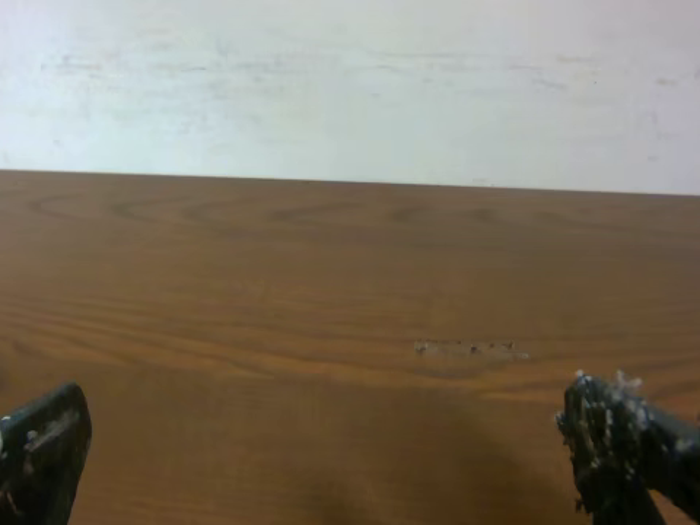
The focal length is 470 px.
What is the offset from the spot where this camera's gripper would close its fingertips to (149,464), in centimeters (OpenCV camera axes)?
(-10.9, 8.2, 16.9)

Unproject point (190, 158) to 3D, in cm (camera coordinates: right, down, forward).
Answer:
(-20.7, -13.5, 59.9)

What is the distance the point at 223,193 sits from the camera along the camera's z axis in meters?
0.57

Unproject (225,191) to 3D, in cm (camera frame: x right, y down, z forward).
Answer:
(-15.4, -8.7, 57.4)

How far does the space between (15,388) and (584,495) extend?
35.2cm

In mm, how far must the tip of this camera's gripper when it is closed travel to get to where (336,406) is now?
217

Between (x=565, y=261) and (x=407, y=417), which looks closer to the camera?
(x=407, y=417)

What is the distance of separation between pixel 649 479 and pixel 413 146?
525 millimetres

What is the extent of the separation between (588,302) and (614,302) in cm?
2.1

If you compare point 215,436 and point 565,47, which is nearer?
point 215,436

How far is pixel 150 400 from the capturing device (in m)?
0.30

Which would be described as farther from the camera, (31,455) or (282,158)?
(282,158)

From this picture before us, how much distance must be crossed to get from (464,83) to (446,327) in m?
0.30

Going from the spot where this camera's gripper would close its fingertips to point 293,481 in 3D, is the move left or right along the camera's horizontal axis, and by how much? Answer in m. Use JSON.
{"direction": "left", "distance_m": 0.024}

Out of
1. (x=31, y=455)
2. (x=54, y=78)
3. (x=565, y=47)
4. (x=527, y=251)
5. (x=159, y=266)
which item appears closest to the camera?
(x=31, y=455)

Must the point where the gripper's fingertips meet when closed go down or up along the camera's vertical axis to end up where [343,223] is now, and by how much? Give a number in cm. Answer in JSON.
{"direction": "up", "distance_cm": 7.6}

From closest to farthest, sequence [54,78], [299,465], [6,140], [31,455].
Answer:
[31,455], [299,465], [54,78], [6,140]

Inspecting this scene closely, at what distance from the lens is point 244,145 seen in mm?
583

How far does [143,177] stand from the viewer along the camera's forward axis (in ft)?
2.01

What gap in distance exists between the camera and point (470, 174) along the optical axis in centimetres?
58.1

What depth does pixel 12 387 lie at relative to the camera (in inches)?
12.11

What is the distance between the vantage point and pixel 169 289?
40.4 cm

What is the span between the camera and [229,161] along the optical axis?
0.60 metres

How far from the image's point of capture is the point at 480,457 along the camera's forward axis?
27.7cm

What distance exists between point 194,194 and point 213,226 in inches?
3.57

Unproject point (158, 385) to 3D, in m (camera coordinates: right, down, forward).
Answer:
(-0.131, 0.084, 0.313)

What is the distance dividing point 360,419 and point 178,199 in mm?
379
